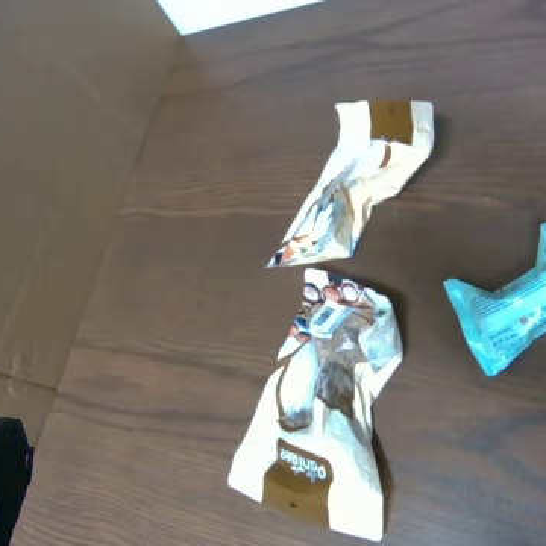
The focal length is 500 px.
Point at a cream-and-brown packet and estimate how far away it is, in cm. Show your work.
Location: (384, 146)
Endpoints: (327, 258), (394, 101)
Size in pixels = √((394 - 327)² + (258 - 101)²) = 171 px
True size ≈ 17.7 cm
Depth = focal length × true size / size in pixels = 500 × 17.7 / 171 = 51.8 cm
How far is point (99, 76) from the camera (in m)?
0.678
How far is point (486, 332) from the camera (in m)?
0.400
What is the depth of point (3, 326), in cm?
56.5
